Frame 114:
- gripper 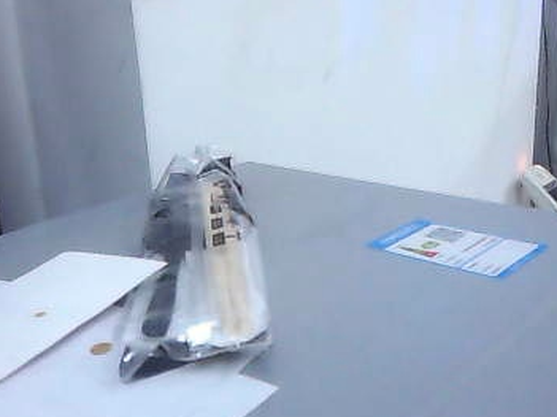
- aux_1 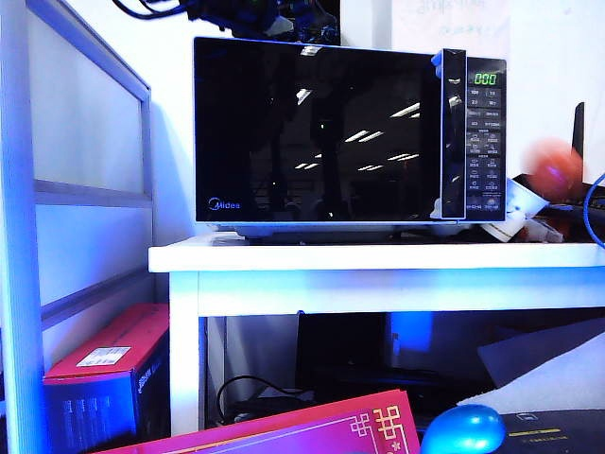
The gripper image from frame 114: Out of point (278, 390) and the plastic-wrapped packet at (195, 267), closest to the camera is point (278, 390).
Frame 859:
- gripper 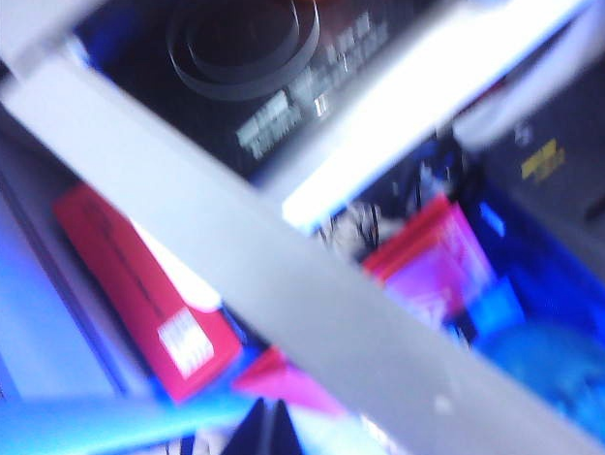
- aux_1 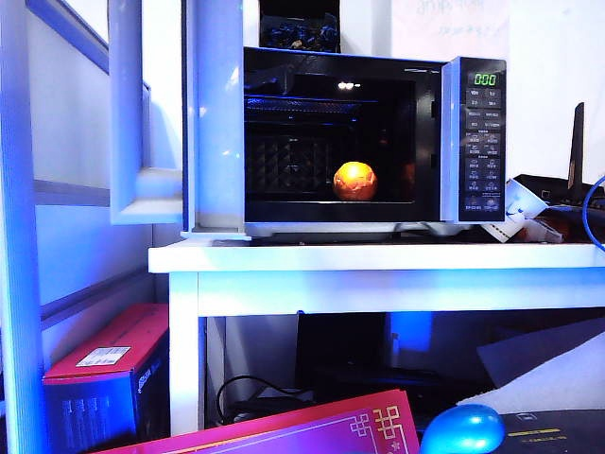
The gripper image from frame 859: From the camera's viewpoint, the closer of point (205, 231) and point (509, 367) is point (205, 231).
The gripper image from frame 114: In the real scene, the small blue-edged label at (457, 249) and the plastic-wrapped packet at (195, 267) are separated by 11.6 centimetres, point to point.
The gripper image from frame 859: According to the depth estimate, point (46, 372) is 42.0 centimetres from the camera.
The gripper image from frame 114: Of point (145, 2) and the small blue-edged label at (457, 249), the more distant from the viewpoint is point (145, 2).
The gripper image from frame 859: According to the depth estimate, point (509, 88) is 67.4 centimetres from the camera.
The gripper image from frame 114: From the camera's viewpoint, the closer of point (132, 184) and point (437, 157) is point (132, 184).
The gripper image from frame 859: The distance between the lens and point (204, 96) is 44.0 centimetres.
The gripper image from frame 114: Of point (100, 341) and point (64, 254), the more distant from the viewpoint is point (64, 254).
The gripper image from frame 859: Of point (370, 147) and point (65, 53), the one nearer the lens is point (65, 53).
